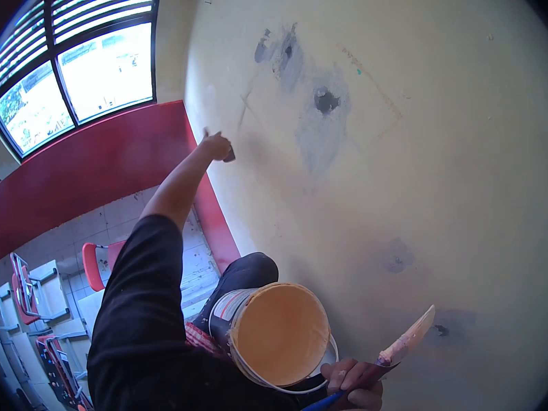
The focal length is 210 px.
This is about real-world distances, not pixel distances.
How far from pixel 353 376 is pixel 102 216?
280.3cm

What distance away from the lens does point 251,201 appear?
0.783 m

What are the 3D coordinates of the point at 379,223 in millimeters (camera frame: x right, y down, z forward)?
(176, 30, 321)

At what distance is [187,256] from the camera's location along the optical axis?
2264 millimetres

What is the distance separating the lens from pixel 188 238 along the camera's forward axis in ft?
7.696

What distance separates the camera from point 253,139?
62.7 cm

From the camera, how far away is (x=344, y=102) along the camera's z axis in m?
0.307

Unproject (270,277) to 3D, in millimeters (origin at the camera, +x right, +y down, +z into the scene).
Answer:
(-9, 190, 537)

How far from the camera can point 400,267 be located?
0.975 feet

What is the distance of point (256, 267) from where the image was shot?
0.502m

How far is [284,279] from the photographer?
72.8cm

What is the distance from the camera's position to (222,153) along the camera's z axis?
1.823ft

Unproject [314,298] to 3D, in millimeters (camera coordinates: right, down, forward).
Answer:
(70, 159, 332)
